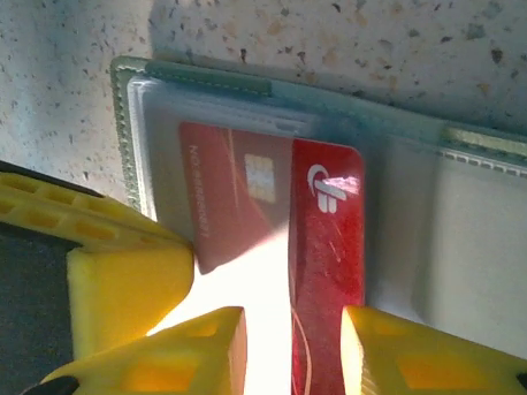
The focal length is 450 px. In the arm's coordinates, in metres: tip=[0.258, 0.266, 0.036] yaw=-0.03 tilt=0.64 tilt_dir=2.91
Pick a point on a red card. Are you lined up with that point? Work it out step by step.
Red card: at (326, 227)
Going straight down, the gripper lands at: (327, 297)
Error right in the picture ≈ -0.001 m
Error up in the picture ≈ 0.018 m
Picture right, in the arm's axes = (cos(yaw), sin(yaw)) = (cos(-0.03), sin(-0.03)) = (1.000, -0.030)
Picture up, in the arm's axes = (-sin(yaw), cos(yaw)) = (0.030, 1.000)
Move = error right × picture right + error up × picture up = -0.001 × (1.000, -0.030) + 0.018 × (0.030, 1.000) = (0.000, 0.018) m
New position = tip + move = (0.258, 0.266) + (0.000, 0.018) = (0.258, 0.284) m
Length of the move = √(0.000² + 0.018²) = 0.018 m
Lined up (within 0.02 m)? 0.018 < 0.02, so yes
